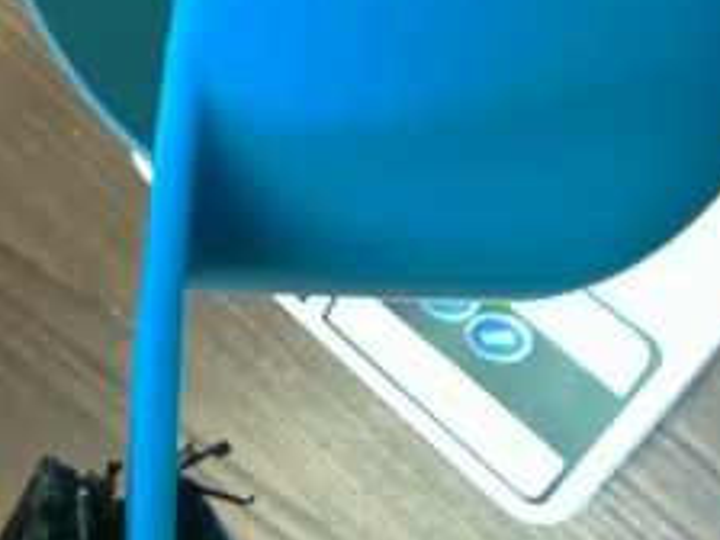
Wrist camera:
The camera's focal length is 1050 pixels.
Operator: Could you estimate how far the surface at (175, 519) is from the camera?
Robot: The surface at (175, 519) has a depth from the camera of 7.9 cm.
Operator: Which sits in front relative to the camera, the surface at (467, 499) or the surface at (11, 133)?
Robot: The nearer to the camera, of the surface at (467, 499) and the surface at (11, 133), is the surface at (467, 499).
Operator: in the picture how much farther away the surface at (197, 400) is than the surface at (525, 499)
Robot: The extra depth of the surface at (197, 400) over the surface at (525, 499) is 6.5 cm.
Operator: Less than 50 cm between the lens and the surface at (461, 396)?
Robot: yes
